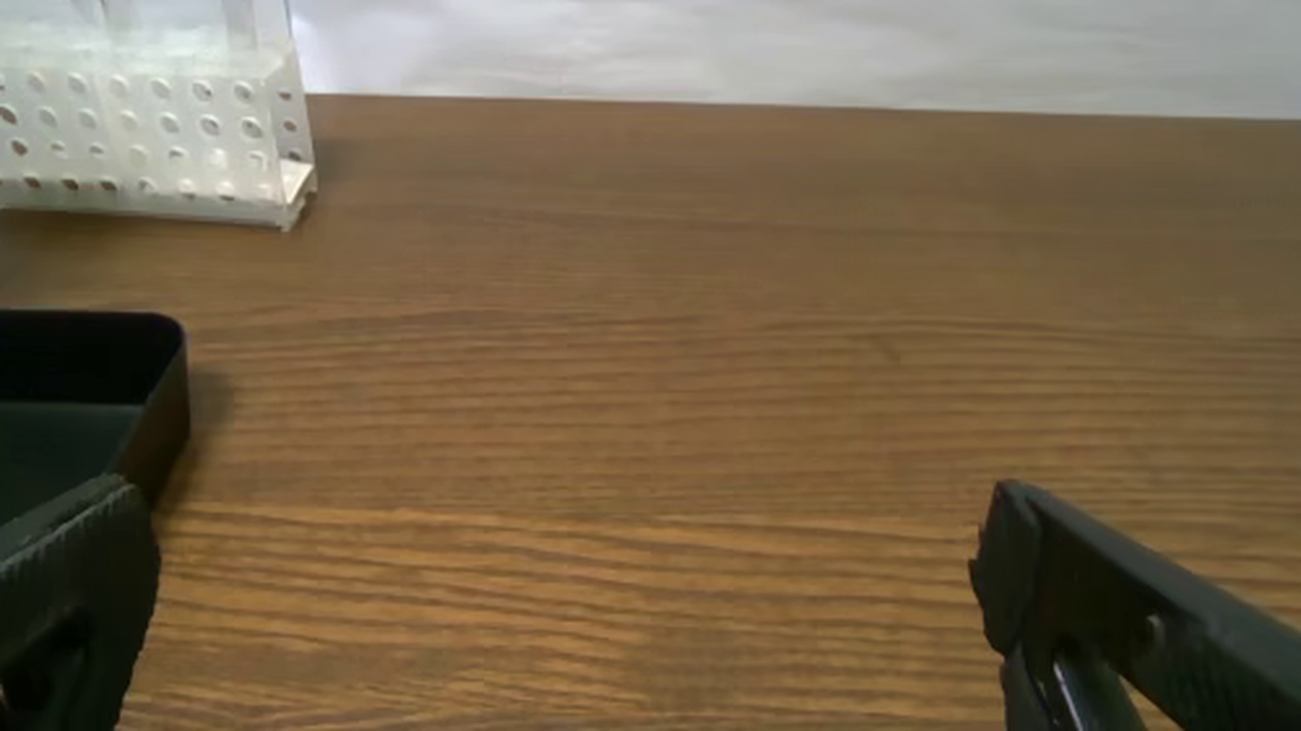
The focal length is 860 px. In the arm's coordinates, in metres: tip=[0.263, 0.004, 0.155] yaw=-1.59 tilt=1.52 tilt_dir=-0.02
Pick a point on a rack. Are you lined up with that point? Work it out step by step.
Rack: pixel (126, 126)
Going straight down, the gripper lands: below the picture
Gap right in the picture ≈ -0.235 m
Gap up in the picture ≈ 0.348 m
Picture right, in the arm's axes = (cos(yaw), sin(yaw)) = (cos(-1.59), sin(-1.59)) = (-0.019, -1.000)
Picture up, in the arm's axes = (-sin(yaw), cos(yaw)) = (1.000, -0.019)
Move = gap right * picture right + gap up * picture up = -0.235 * (-0.019, -1.000) + 0.348 * (1.000, -0.019) = (0.352, 0.228) m
New position = tip + move = (0.263, 0.004) + (0.352, 0.228) = (0.615, 0.232) m
Distance to move = sqrt(0.352^2 + 0.228^2) = 0.419 m
Lined up (within 0.02 m)? 0.419 >= 0.02, so no
